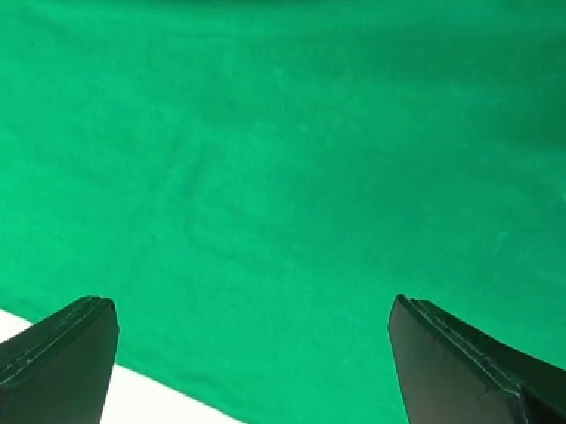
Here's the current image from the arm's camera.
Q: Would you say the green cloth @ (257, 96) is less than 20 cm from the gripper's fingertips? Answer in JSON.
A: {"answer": true}
